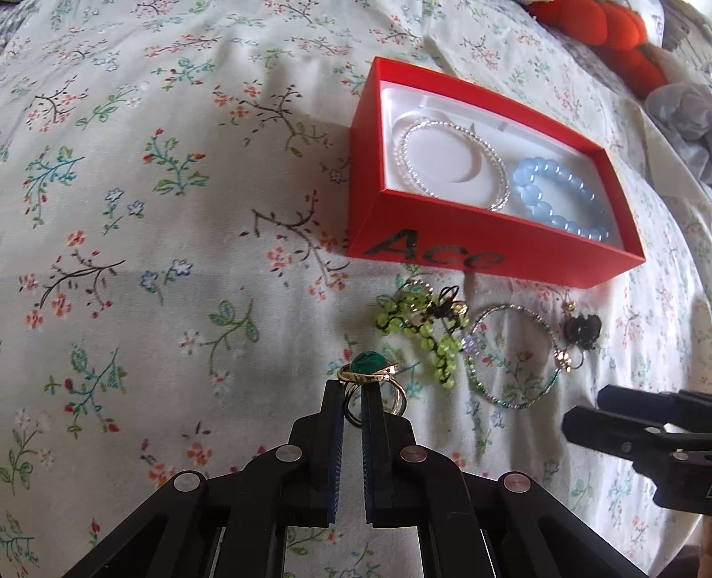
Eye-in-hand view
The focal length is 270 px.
Does pixel (x=157, y=423) appear deeper in the image than pixel (x=272, y=65)? Yes or no?
No.
Does pixel (x=431, y=357) appear deeper in the image than pixel (x=422, y=500)? Yes or no?
Yes.
Does pixel (x=448, y=334) appear deeper in the image than pixel (x=474, y=62)? Yes or no?
No.
So how far away from us is pixel (x=421, y=71) in this picture?
14.2 cm.
Straight-line distance, pixel (x=431, y=357) to pixel (x=474, y=62)?
34.1 cm.
